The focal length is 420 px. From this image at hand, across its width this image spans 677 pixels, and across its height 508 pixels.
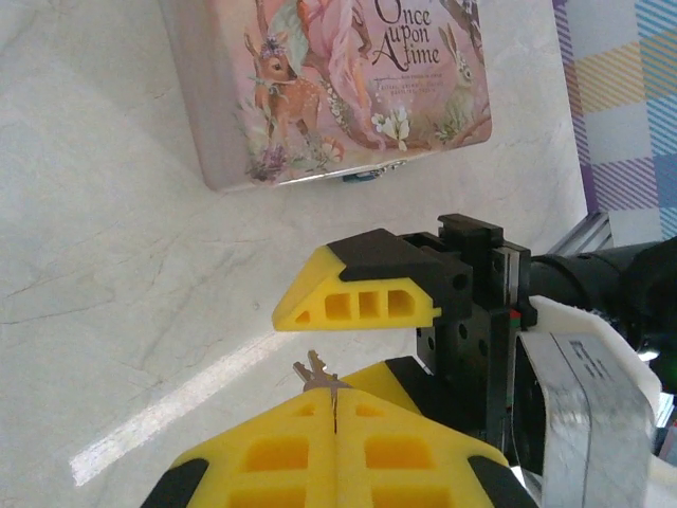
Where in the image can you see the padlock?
(358,177)

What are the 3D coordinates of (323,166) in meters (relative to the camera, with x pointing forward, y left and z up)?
(0.263, 0.006, 0.056)

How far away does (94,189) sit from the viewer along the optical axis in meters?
0.264

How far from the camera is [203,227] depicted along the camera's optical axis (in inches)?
12.07

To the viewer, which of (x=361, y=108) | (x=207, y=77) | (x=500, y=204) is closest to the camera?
(x=207, y=77)

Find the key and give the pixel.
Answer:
(314, 373)

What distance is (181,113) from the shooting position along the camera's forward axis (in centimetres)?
29.4

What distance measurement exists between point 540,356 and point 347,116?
20.2cm

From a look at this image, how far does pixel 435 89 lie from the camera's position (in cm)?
32.6

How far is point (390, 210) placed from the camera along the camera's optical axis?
41.7 cm

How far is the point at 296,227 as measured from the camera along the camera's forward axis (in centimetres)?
35.4

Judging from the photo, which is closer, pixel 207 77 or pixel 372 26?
pixel 207 77

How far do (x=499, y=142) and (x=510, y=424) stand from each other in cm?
44.3

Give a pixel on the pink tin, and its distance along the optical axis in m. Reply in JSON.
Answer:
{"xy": [317, 95], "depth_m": 0.260}

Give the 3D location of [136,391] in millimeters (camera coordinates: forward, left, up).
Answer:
(283, 134, -93)

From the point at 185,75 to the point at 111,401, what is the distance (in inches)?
8.83

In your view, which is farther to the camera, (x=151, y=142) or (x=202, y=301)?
(x=202, y=301)

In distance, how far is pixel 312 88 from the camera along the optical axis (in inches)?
10.13

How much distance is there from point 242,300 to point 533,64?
519mm

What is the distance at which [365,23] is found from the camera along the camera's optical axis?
0.281 metres
